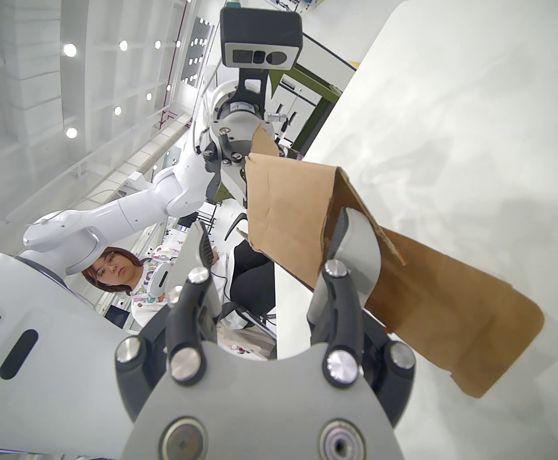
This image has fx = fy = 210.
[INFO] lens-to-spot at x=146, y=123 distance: 18.4 ft
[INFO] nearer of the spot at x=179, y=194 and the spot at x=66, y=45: The spot at x=179, y=194
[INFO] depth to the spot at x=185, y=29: 16.1 ft
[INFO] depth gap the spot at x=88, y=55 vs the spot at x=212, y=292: 10.9 ft
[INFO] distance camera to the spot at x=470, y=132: 0.6 ft
